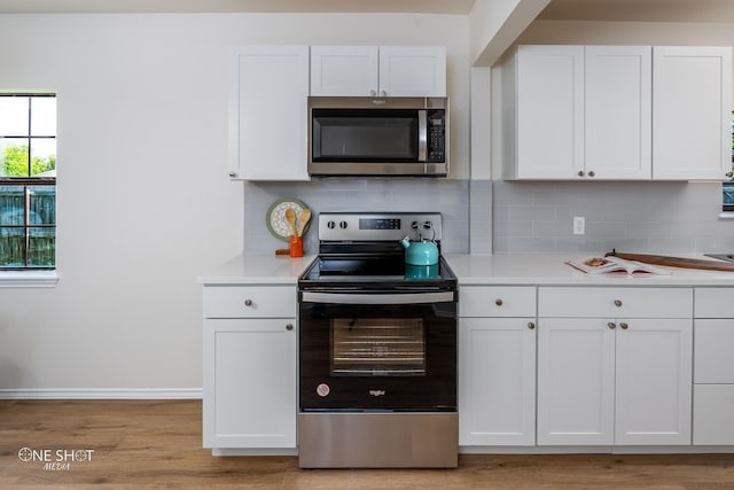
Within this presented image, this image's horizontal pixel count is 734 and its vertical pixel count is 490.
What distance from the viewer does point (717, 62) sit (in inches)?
99.3

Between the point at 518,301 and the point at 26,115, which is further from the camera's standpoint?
the point at 26,115

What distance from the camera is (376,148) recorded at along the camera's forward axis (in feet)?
8.14

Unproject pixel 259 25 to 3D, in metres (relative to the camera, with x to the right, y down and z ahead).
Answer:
(-0.62, -1.27, 2.90)

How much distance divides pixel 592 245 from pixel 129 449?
269 centimetres

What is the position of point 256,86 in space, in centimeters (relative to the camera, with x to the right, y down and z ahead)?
(-57, -81, 256)

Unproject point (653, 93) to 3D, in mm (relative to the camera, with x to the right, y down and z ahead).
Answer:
(1449, -767, 2535)

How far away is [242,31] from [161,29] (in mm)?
473

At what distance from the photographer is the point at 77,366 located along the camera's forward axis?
2.98 m

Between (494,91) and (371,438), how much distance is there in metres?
2.00

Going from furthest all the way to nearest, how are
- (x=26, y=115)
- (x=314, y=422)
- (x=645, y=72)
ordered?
(x=26, y=115)
(x=645, y=72)
(x=314, y=422)

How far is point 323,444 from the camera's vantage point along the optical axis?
2146mm

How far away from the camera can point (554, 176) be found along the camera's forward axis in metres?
2.56

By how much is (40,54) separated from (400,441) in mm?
2914

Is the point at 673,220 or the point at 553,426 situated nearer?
the point at 553,426

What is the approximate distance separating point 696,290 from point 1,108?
12.7ft

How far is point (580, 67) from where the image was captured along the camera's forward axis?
8.31 feet

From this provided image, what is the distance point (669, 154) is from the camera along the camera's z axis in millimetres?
2551

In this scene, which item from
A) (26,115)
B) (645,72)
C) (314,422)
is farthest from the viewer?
(26,115)

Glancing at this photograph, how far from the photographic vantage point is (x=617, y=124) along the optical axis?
2543 millimetres

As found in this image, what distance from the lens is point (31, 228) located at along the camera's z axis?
303cm

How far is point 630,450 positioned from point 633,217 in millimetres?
1303
